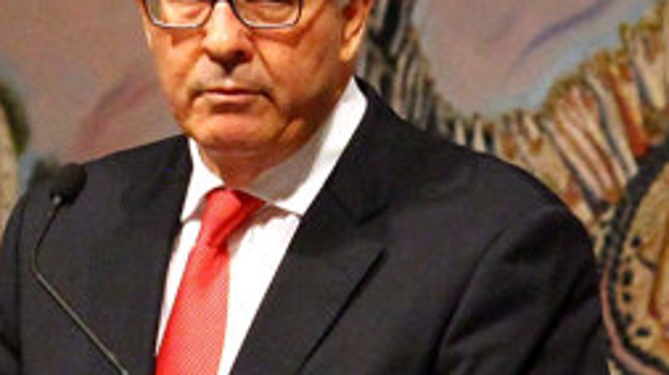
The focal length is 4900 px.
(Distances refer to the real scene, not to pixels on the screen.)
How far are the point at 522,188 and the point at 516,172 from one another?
11 cm

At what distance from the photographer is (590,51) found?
8.36 meters

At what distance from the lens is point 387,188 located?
6035mm

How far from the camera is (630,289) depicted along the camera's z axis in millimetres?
8232

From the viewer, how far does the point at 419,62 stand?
338 inches

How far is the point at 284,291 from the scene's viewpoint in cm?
581

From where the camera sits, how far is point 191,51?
584cm

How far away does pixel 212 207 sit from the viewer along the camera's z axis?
6112mm

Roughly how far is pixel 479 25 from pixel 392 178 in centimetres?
248

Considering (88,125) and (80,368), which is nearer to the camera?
(80,368)

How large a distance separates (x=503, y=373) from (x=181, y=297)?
1.98 feet

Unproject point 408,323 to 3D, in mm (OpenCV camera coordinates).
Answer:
(86, 159, 5706)

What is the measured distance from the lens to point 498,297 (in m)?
5.69

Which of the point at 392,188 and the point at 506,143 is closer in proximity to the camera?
the point at 392,188

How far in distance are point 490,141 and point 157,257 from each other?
2450 millimetres

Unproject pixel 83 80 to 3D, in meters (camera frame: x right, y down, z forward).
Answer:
(-0.47, -0.20, 9.14)

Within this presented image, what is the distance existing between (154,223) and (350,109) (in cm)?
29

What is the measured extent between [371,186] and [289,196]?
0.11 meters

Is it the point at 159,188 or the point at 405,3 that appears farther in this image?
the point at 405,3

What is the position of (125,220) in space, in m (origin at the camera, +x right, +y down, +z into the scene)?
(-0.27, 0.04, 6.26)

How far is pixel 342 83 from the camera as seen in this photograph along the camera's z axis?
6098 millimetres
